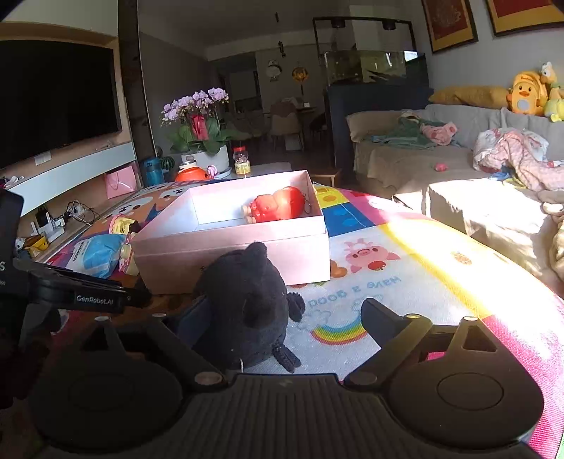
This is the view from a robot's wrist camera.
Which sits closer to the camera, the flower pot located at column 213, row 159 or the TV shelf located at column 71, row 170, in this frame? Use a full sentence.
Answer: Of the flower pot located at column 213, row 159 and the TV shelf located at column 71, row 170, the shallower in depth is the flower pot.
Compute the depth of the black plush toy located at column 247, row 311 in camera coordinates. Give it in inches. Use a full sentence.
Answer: Relative to the camera, the black plush toy located at column 247, row 311 sits at a depth of 5.0 in.
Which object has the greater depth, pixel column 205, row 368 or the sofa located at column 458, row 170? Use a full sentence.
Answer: For pixel column 205, row 368 versus the sofa located at column 458, row 170, the deeper object is the sofa located at column 458, row 170.
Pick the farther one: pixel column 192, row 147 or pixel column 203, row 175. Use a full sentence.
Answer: As for pixel column 192, row 147 and pixel column 203, row 175, the farther away is pixel column 192, row 147.
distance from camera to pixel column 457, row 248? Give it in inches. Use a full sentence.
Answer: The camera sees pixel column 457, row 248 at a depth of 10.0 in.
